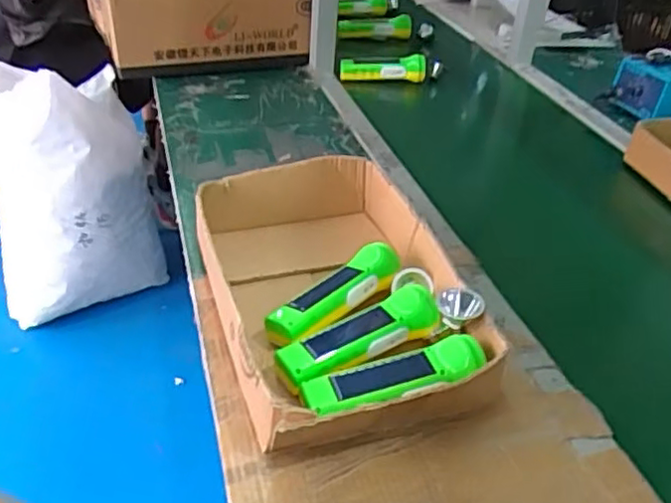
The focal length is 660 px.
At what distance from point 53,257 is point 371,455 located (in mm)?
1237

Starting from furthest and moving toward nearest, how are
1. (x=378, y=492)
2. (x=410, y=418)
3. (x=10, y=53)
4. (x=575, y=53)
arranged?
(x=10, y=53) → (x=575, y=53) → (x=410, y=418) → (x=378, y=492)

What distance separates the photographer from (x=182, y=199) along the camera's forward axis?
2.916ft

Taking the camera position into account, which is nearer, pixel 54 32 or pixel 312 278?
pixel 312 278

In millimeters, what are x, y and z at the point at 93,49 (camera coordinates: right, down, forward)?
(-585, -491, 1606)

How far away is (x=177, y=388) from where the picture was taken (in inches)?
61.58

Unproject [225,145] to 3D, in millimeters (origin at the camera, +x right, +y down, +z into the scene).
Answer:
(-166, -159, 993)

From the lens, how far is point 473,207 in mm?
1551

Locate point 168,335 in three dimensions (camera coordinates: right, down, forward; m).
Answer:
(-0.423, 0.213, 1.674)

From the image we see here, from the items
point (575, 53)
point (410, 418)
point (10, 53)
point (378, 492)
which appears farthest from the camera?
point (10, 53)

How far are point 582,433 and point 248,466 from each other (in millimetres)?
295

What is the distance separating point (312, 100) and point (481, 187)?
1.853 ft

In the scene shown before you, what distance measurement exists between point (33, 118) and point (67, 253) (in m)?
0.318

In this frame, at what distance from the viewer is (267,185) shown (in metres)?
0.802

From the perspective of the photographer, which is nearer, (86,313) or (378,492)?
(378,492)

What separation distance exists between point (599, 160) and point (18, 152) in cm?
122.9

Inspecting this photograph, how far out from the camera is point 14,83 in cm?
151.0

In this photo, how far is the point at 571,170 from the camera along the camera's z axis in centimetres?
130.2

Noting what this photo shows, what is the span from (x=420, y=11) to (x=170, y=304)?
3.317ft

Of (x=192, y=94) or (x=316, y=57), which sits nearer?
(x=192, y=94)

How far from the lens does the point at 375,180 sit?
797 mm

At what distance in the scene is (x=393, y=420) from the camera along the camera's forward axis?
0.579 m

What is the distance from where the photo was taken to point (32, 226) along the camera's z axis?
1539mm
